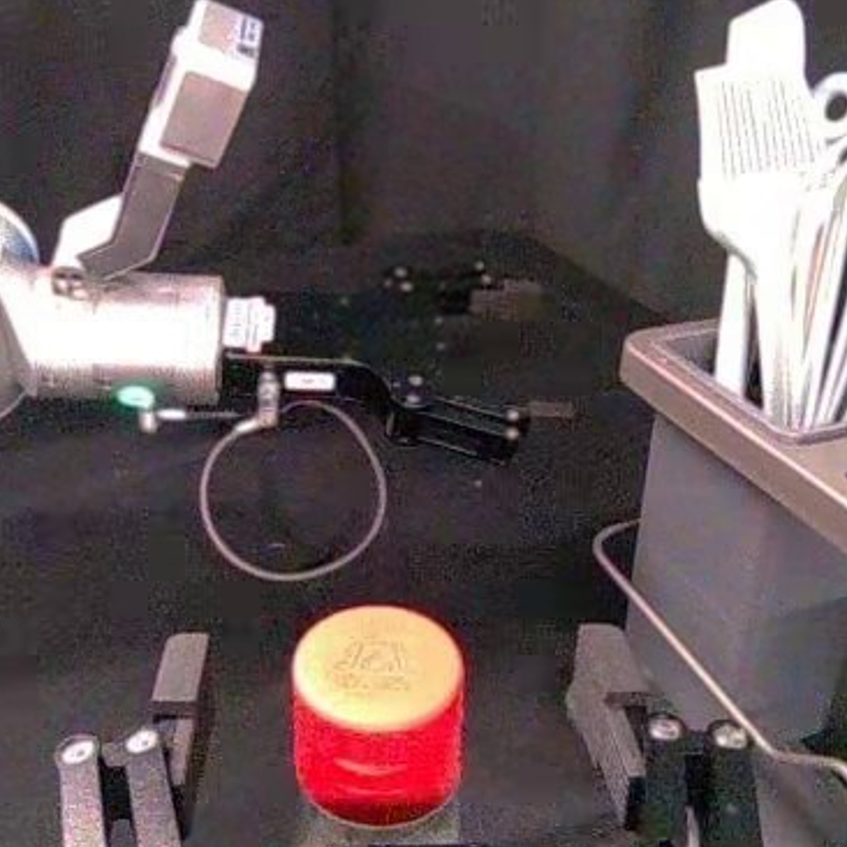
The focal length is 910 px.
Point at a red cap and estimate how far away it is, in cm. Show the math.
Location: (380, 709)
Edges: (292, 715), (466, 715)
Apparent span = 466 - 292 = 174 px
True span ~ 2.9 cm
Depth = focal length * true span / apparent span = 910 * 2.9 / 174 = 15.2 cm
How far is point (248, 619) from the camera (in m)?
0.41
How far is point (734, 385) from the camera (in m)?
0.28
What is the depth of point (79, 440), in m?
0.55
